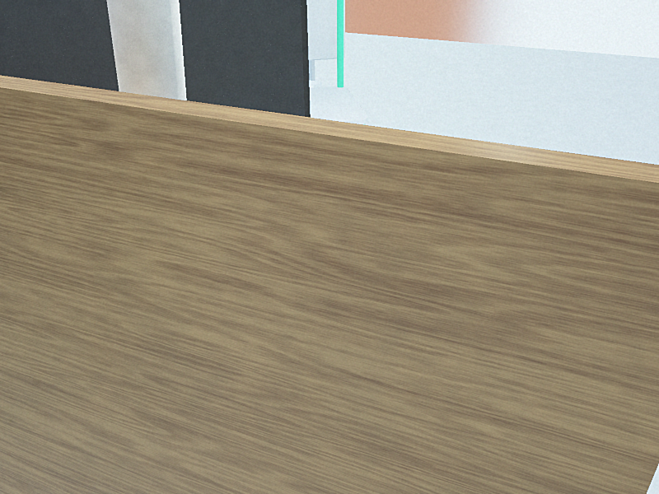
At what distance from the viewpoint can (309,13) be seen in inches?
93.29

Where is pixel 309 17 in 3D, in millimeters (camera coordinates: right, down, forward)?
(-79, -903, 2377)

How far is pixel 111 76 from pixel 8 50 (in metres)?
0.148

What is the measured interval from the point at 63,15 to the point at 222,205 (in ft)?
2.245

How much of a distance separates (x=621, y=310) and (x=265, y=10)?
74.0 centimetres

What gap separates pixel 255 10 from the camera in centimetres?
87.8

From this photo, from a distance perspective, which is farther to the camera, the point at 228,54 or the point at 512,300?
the point at 228,54

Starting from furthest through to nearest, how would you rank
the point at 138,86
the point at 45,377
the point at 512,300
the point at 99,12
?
the point at 99,12
the point at 138,86
the point at 45,377
the point at 512,300

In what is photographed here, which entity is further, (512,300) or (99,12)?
(99,12)

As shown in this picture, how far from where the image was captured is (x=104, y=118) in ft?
1.162

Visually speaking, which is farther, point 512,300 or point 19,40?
point 19,40

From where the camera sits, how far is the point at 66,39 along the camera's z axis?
2.910 ft

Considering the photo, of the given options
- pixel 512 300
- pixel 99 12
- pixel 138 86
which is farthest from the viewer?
pixel 99 12

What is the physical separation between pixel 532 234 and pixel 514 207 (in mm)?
16

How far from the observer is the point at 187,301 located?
40.5 cm

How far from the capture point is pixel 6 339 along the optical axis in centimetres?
52.7

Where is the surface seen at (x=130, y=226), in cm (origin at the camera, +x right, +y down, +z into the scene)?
(-12.9, -1.3, 39.1)

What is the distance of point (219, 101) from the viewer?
94.6cm

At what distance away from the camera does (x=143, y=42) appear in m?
0.599

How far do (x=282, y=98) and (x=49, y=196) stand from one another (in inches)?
23.08

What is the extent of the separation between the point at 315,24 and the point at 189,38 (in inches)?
63.56

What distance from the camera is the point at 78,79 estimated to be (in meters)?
0.918

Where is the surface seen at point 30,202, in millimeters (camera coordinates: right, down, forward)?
(-208, -31, 420)
